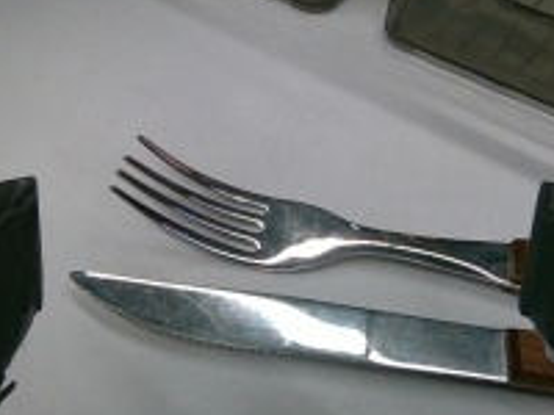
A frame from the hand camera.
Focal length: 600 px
Camera-to-fork at (258, 219) range, in centimeters? Number only.
17.1

How far from the fork at (258, 219) is the knife at (286, 327), in centimeters? Number only.
3.4

What is the depth value of the knife at (286, 327), in centimeters? Number only.
15.0

